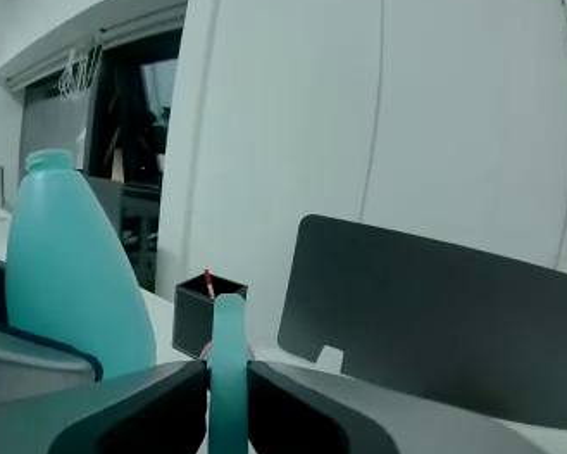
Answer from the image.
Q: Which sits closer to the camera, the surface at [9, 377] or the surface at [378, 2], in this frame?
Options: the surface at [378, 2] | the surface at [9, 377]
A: the surface at [9, 377]
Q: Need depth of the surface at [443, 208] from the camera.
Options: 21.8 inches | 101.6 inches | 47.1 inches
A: 21.8 inches
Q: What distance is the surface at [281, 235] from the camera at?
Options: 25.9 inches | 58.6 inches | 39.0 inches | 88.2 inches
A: 25.9 inches
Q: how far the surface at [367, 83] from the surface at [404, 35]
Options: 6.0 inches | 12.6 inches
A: 6.0 inches
